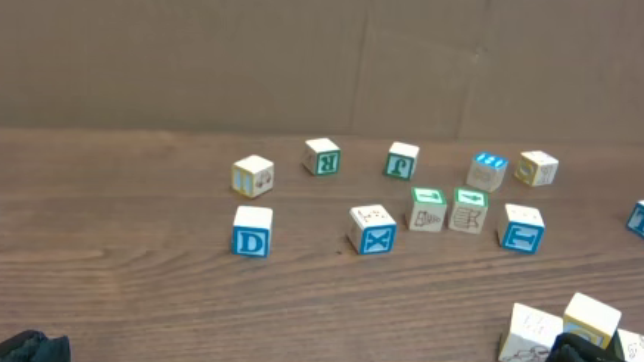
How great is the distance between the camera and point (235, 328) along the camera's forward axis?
321mm

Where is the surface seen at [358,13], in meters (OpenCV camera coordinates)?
(0.043, -0.198, 0.575)

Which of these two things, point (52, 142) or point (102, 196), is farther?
point (52, 142)

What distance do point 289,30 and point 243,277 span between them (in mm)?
330

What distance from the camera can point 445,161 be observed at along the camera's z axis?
23.63 inches

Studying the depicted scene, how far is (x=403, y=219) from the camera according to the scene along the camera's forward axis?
0.47 metres

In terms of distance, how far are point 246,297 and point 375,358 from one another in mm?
101

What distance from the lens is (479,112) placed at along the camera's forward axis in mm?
657

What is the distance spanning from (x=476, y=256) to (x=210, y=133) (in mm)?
355

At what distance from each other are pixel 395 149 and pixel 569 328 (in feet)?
0.88

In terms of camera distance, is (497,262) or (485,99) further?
(485,99)

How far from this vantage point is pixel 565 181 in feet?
1.89

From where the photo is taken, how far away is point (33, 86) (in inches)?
22.52

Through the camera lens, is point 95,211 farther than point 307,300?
Yes

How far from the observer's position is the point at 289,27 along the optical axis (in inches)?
22.58

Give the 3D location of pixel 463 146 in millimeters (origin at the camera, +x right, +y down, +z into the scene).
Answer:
(186, -46, 650)

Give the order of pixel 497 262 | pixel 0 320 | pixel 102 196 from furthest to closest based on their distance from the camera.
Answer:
pixel 102 196 > pixel 497 262 > pixel 0 320

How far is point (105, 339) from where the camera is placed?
299 mm

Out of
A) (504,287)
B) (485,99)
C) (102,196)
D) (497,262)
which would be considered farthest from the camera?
(485,99)

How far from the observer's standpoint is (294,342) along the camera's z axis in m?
0.32

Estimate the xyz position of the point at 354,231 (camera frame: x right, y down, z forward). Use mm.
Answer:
(27, 44, 412)

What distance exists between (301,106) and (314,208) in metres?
0.20

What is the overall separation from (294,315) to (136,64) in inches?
15.57
